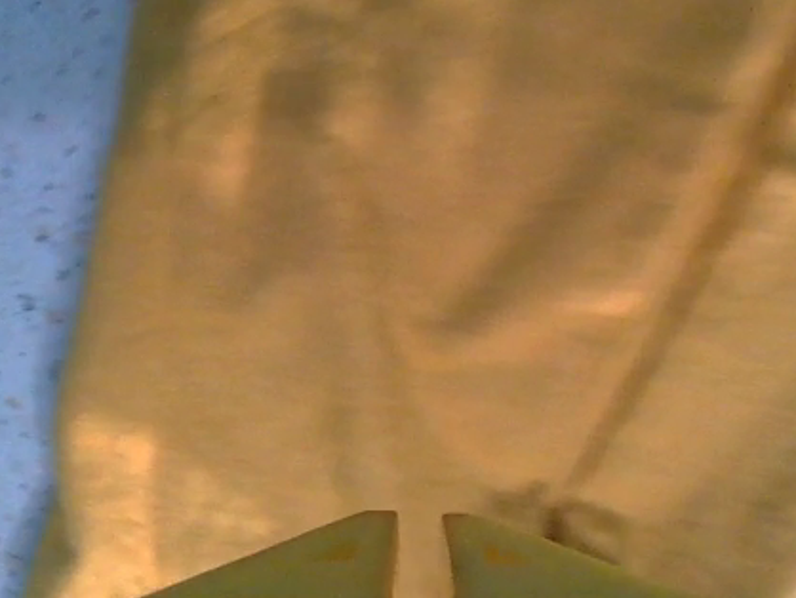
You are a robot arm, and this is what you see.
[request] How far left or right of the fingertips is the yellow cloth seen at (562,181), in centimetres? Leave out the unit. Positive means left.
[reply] -3.1
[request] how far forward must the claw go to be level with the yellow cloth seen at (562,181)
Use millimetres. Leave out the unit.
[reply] 89
